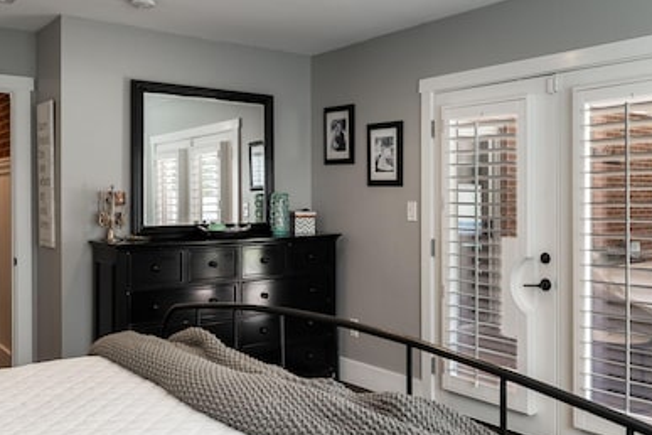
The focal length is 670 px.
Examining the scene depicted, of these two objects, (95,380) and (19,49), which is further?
(19,49)

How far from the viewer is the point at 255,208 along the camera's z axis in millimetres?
4803

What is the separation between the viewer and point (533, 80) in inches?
140

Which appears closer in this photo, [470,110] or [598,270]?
[598,270]

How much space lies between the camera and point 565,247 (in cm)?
344

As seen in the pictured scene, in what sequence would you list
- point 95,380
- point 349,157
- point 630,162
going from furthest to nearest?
point 349,157, point 630,162, point 95,380

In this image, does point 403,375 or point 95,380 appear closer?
point 95,380

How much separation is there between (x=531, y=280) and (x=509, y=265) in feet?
0.49

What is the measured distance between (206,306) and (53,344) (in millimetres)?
1951

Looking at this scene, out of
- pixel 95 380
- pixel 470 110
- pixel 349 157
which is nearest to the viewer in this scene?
pixel 95 380

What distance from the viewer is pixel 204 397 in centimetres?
190

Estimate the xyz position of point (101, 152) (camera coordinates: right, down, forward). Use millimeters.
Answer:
(-1361, -398, 4152)

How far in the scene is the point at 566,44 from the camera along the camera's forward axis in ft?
11.1

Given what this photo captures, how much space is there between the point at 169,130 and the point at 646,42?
9.33ft

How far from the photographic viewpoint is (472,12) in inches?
152

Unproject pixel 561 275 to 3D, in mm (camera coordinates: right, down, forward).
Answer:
(1227, 301, 3474)

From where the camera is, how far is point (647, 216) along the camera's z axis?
303 centimetres

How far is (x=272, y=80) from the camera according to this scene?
4.93m

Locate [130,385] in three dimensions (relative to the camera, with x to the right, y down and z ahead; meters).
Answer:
(-0.61, 0.52, 2.15)

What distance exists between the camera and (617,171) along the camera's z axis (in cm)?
314

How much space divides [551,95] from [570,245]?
787mm

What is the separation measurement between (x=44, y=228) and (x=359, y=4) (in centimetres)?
235

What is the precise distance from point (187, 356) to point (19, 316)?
2627 mm
